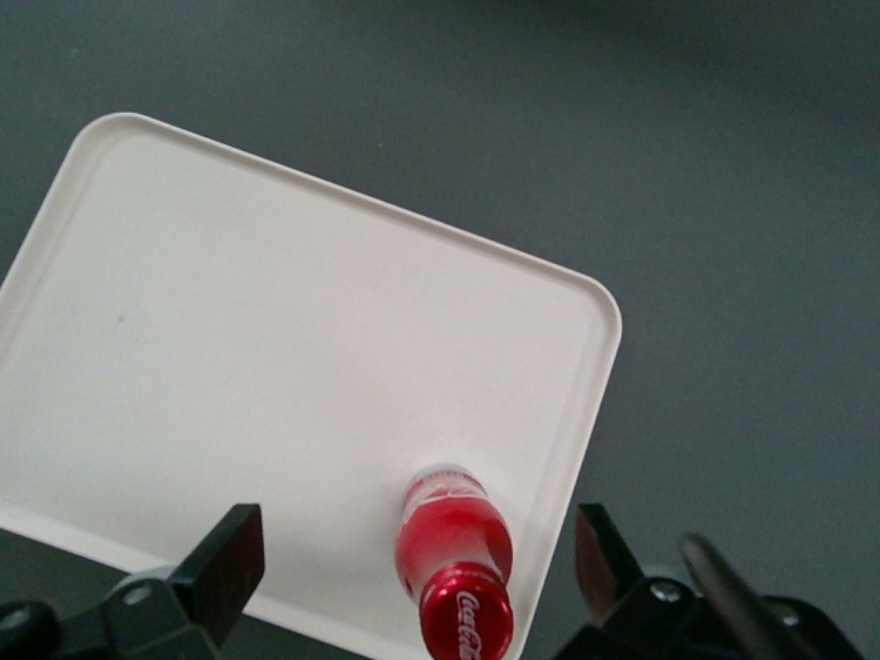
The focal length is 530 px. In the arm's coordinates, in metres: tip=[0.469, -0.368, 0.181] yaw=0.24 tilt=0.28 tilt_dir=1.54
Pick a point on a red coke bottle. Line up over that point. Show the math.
Red coke bottle: at (454, 550)
Where the gripper would land: (412, 455)
Gap right in the picture ≈ 0.016 m
Gap up in the picture ≈ -0.023 m
Picture right, in the arm's axes = (cos(yaw), sin(yaw)) = (cos(0.24), sin(0.24)) = (0.971, 0.238)
Picture up, in the arm's axes = (-sin(yaw), cos(yaw)) = (-0.238, 0.971)
Move = gap right × picture right + gap up × picture up = 0.016 × (0.971, 0.238) + (-0.023) × (-0.238, 0.971) = (0.021, -0.019) m
Goal = tip + move = (0.469, -0.368) + (0.021, -0.019) = (0.490, -0.387) m
Length of the move = √(0.021² + (-0.019)²) = 0.028 m
Already lined up (within 0.02 m)? 0.028 ≥ 0.02, so no
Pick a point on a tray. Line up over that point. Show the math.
Tray: at (234, 329)
Where the gripper would land: (412, 455)
Gap right in the picture ≈ -0.111 m
Gap up in the picture ≈ 0.081 m
Picture right, in the arm's axes = (cos(yaw), sin(yaw)) = (cos(0.24), sin(0.24)) = (0.971, 0.238)
Picture up, in the arm's axes = (-sin(yaw), cos(yaw)) = (-0.238, 0.971)
Move = gap right × picture right + gap up × picture up = -0.111 × (0.971, 0.238) + 0.081 × (-0.238, 0.971) = (-0.127, 0.052) m
Goal = tip + move = (0.469, -0.368) + (-0.127, 0.052) = (0.342, -0.316) m
Length of the move = √((-0.127)² + 0.052²) = 0.137 m
Already lined up (within 0.02 m)? 0.137 ≥ 0.02, so no
